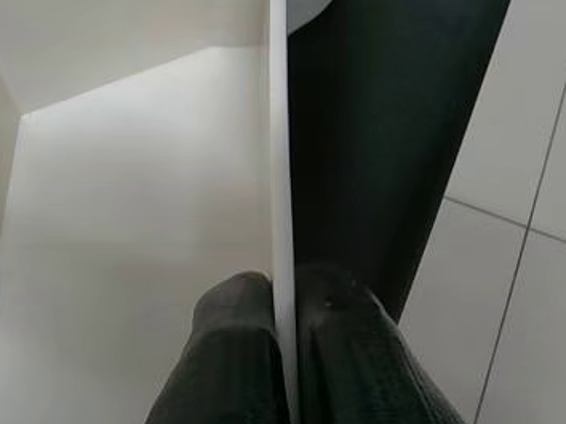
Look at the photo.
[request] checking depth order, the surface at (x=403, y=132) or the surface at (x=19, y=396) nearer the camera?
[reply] The surface at (x=19, y=396)
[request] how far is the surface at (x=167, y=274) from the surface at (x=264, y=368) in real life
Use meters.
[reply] ~0.079 m
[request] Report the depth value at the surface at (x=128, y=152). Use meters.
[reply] ~0.162 m
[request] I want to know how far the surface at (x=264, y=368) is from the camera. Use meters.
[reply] ~0.067 m
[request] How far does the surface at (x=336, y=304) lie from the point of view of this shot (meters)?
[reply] ~0.076 m
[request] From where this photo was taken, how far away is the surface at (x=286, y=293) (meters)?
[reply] ~0.082 m
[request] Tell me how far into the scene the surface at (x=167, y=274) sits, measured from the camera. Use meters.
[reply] ~0.143 m
